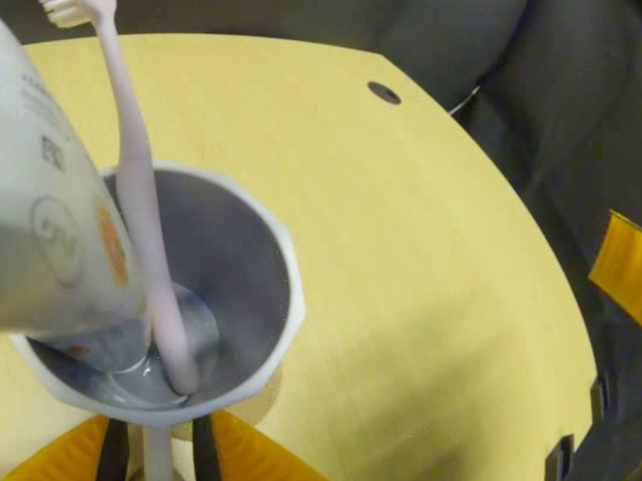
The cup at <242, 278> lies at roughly 12.1 cm from the camera.
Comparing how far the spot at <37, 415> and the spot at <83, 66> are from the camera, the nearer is the spot at <37, 415>.
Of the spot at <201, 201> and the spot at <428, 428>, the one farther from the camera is the spot at <428, 428>.
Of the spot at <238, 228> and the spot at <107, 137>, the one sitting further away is the spot at <107, 137>.
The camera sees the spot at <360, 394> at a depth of 23.8 cm.
